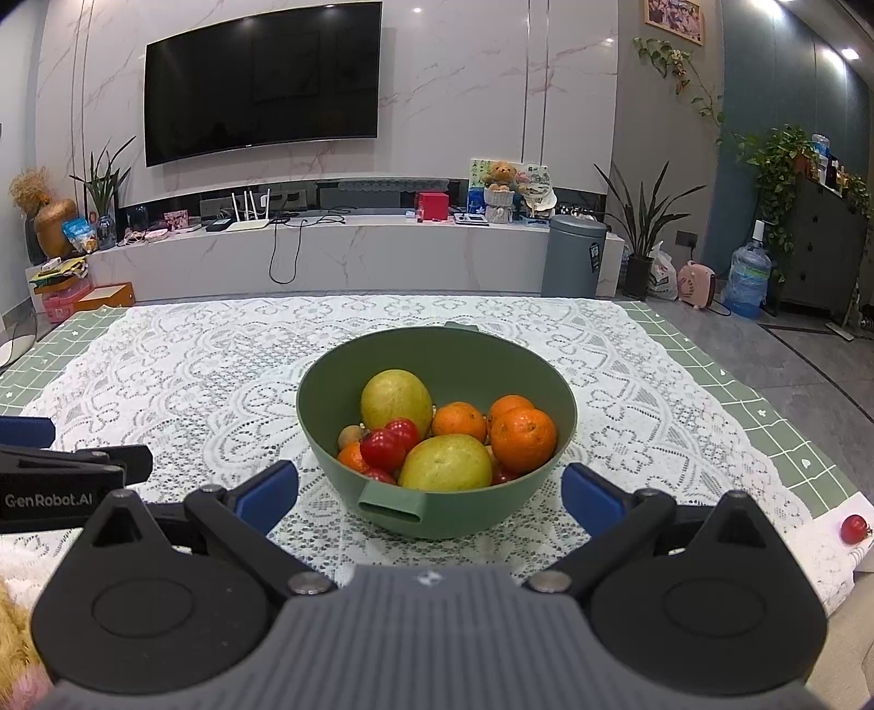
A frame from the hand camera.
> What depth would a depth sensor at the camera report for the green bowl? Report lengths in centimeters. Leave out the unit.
36
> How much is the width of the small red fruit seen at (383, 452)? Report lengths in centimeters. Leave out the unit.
3
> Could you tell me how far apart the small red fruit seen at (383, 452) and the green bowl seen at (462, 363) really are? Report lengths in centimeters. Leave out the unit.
14
